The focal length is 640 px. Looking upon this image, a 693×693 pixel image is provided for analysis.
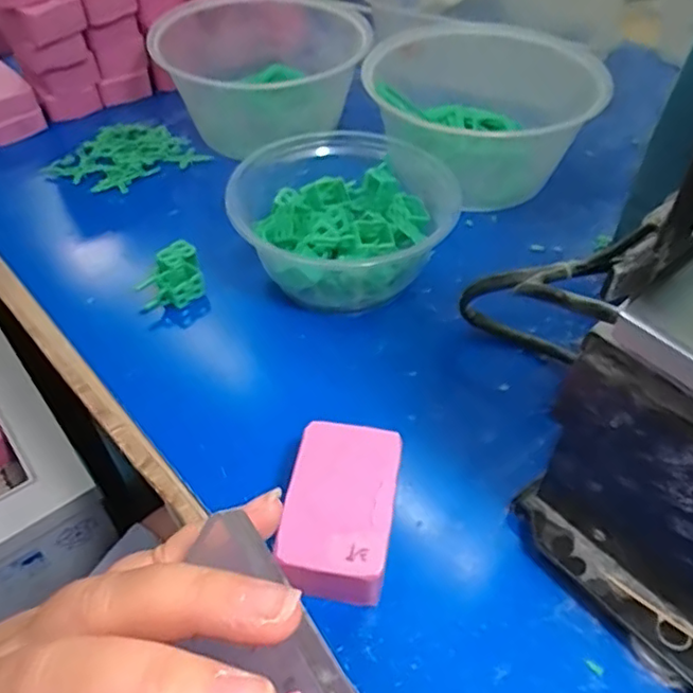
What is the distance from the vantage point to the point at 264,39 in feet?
1.844

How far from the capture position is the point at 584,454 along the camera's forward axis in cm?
25.1

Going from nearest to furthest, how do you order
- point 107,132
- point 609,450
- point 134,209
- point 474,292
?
1. point 609,450
2. point 474,292
3. point 134,209
4. point 107,132

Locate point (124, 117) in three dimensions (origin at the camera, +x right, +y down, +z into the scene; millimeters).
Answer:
(-192, -199, 554)

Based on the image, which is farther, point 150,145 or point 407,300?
point 150,145

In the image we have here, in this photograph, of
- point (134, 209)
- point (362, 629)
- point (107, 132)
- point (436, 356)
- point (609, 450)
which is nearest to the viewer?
point (609, 450)

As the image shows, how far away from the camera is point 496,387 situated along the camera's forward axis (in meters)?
0.355

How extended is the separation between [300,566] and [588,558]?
12.2 centimetres

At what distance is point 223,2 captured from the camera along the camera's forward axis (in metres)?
0.534

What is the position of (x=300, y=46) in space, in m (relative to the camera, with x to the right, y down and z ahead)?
(-0.041, -0.270, 0.575)

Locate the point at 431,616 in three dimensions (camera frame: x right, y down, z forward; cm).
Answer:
(3.6, 11.4, 27.1)

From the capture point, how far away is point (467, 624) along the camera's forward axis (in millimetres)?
268

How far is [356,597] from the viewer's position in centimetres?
26.6

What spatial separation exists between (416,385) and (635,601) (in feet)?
0.488

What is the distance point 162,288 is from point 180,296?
11 millimetres

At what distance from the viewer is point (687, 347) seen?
17.9 centimetres

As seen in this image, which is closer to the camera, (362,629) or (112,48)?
(362,629)

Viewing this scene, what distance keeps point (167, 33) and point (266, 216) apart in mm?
222

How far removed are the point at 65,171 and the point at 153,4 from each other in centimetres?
16.6

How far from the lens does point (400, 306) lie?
0.401 m

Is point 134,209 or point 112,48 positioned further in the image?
point 112,48

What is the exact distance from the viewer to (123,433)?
0.337 metres

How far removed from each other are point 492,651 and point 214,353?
0.744 feet
